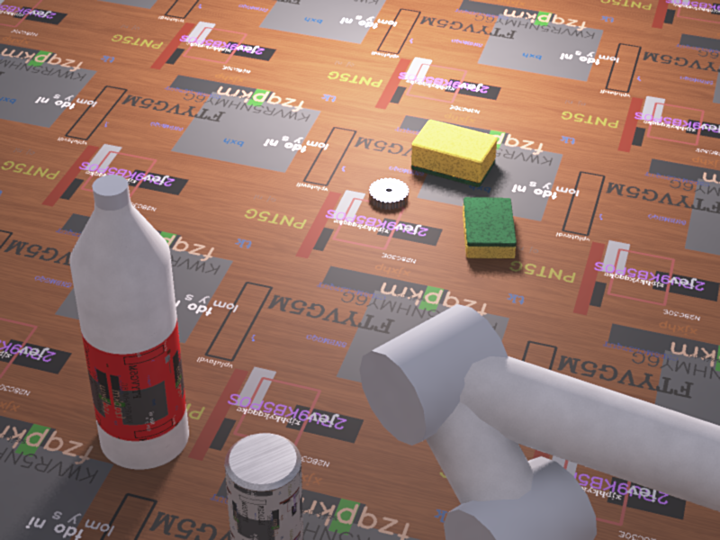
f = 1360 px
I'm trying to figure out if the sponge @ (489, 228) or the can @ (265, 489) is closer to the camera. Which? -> Weighing the sponge @ (489, 228) against the can @ (265, 489) for camera distance, the nearer is the can.
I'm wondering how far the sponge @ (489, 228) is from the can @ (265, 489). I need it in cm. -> distance from the can @ (265, 489) to the sponge @ (489, 228) is roughly 53.6 cm
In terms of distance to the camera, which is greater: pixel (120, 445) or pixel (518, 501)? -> Of pixel (120, 445) and pixel (518, 501), the one with the larger depth is pixel (120, 445).
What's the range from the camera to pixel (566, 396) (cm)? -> Pixel (566, 396) appears at a camera distance of 105.2 cm.
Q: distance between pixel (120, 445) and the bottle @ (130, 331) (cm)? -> The distance separating pixel (120, 445) and the bottle @ (130, 331) is roughly 15.2 cm.
